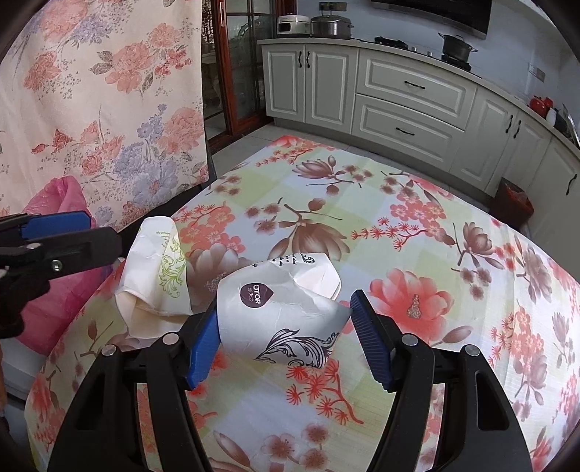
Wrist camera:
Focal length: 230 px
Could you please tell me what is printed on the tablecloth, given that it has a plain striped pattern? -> It isn't striped; it has flowers.
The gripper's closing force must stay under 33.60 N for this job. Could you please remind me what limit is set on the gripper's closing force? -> 33.60 N
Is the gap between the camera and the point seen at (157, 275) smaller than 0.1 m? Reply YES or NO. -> NO
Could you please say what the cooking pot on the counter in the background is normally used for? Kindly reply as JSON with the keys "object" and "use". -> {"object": "cooking pot", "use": "cooking food"}
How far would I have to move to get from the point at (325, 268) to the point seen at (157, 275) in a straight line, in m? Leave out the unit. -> 0.117
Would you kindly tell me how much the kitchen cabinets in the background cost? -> I can't tell their price from the photo.
